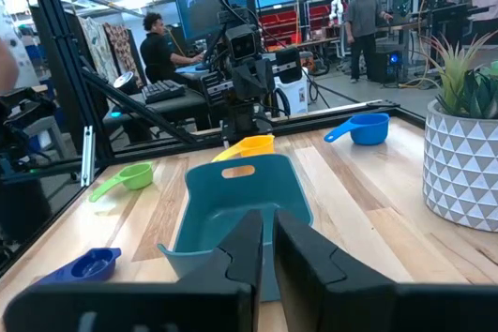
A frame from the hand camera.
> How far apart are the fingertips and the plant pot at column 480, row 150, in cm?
Approx. 30.4 cm.
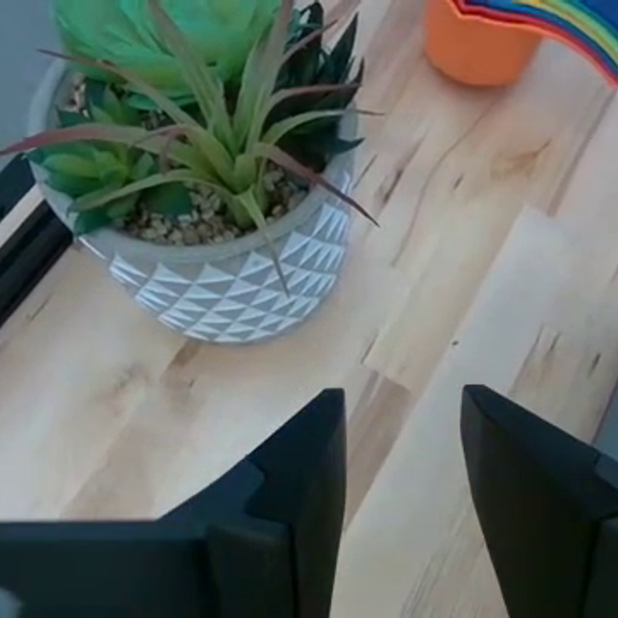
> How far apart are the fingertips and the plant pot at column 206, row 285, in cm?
Approx. 14.1 cm.
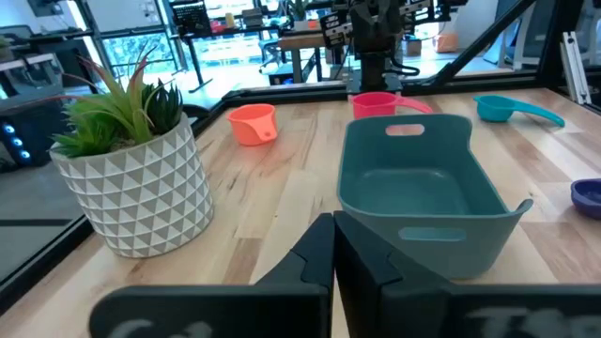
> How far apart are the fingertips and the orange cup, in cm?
Approx. 44.3 cm.
